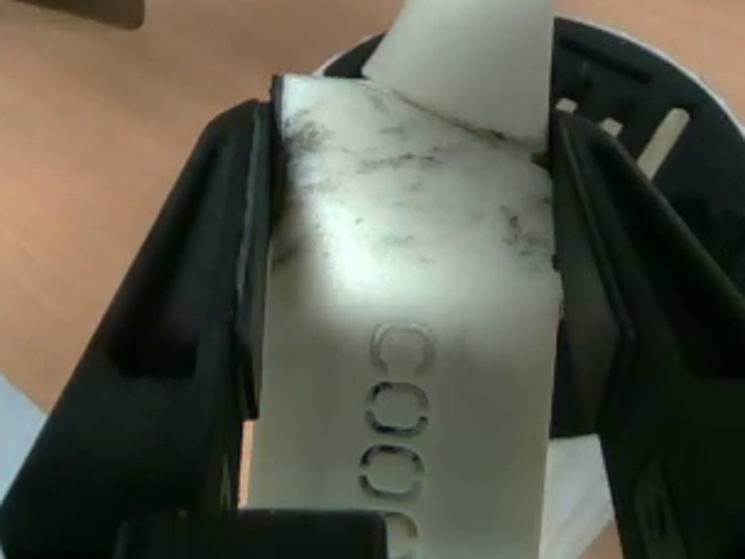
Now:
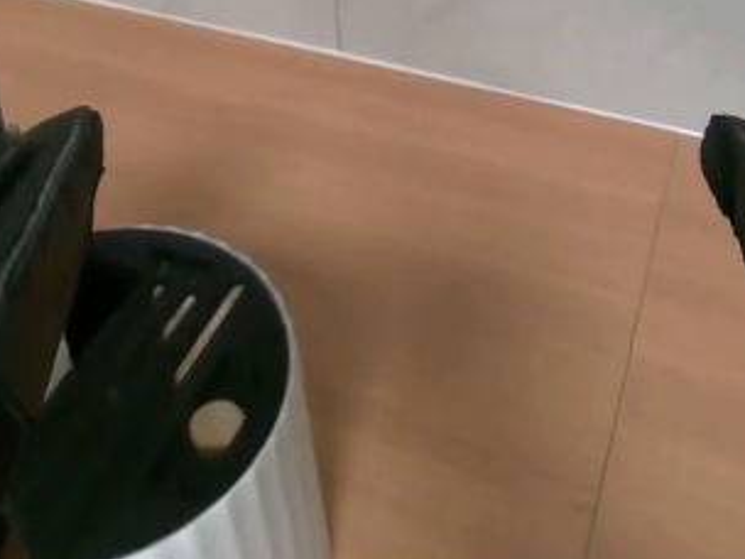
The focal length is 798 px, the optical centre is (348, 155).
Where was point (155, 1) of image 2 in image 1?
out of view
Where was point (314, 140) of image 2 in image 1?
out of view
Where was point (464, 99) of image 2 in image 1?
out of view
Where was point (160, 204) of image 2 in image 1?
hidden
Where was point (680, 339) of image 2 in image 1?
out of view
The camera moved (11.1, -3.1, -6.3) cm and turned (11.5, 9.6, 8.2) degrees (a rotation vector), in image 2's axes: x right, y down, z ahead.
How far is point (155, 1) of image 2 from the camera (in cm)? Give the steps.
Same point in image 1: out of view, so can't triangulate
Depth by eye ≈ 84.0 cm
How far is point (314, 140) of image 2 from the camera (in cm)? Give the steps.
Same point in image 1: out of view, so can't triangulate
Depth by eye ≈ 69.9 cm
